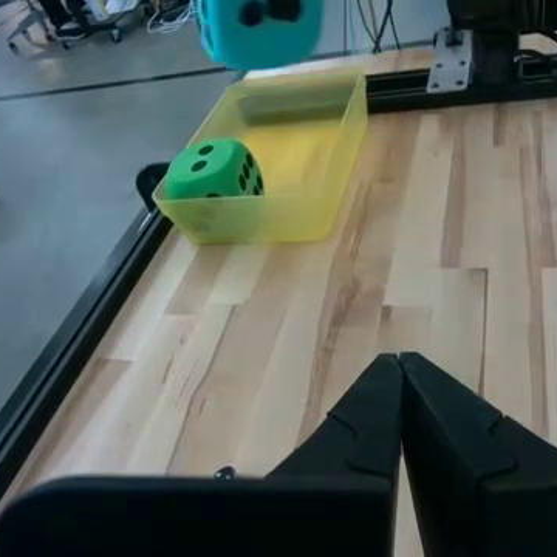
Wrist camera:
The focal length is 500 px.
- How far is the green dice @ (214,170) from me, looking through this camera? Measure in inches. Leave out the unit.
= 19.3
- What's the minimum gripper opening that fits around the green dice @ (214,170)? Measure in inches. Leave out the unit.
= 3.5
